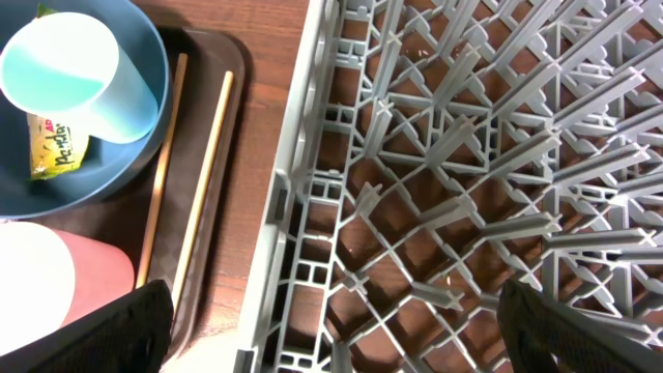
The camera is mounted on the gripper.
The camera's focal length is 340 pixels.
Input: Which is the far one, point (405, 27) or point (90, 89)? Reply in plain English.
Output: I'd go with point (405, 27).
Input: What's the z-distance of point (499, 284) from the camera? Reply in plain English.
Output: It's 27 centimeters away.
Input: Which one's nearer, point (252, 105) or point (246, 333)? Reply in plain English.
Output: Point (246, 333) sits closer.
Input: Estimate the camera's range to point (488, 278). Reply in plain English.
Output: 27 centimeters from the camera.
Input: What's the range from the camera to point (607, 208)? Reply in plain English.
Output: I'd say 27 centimeters.
